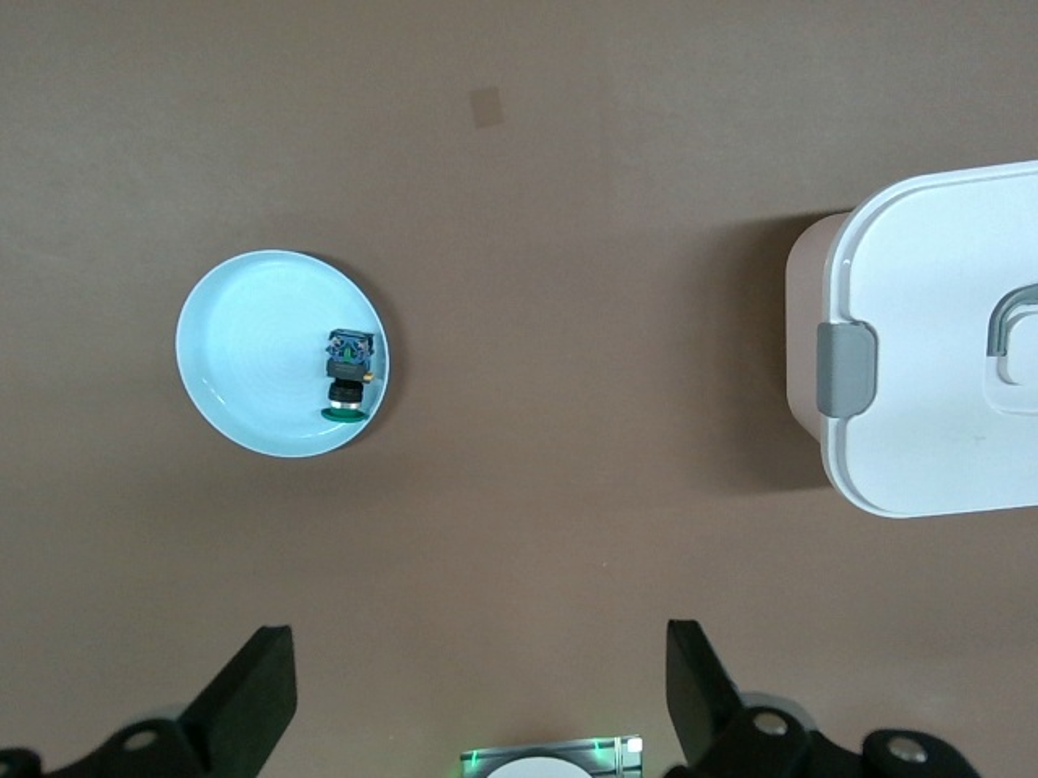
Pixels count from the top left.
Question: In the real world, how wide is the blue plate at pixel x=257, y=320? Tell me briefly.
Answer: The real width of the blue plate at pixel x=257, y=320 is roughly 18.4 cm.

